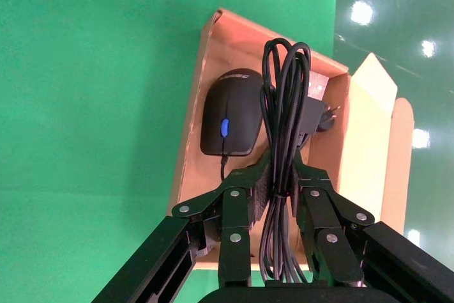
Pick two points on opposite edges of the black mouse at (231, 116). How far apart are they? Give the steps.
True size ≈ 8.9 cm
Opposite edges: (229, 154), (234, 69)
Apparent size = √((234 - 229)² + (154 - 69)²) = 85 px
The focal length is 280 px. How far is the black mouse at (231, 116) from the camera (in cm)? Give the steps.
Distance from the camera = focal length · true size / apparent size = 280 · 8.9 / 85 = 29.3 cm
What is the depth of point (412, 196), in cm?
51.0
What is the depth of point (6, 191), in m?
0.221
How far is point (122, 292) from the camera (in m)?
0.069
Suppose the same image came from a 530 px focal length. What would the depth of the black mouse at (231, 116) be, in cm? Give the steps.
Distance from the camera = focal length · true size / apparent size = 530 · 8.9 / 85 = 55.5 cm
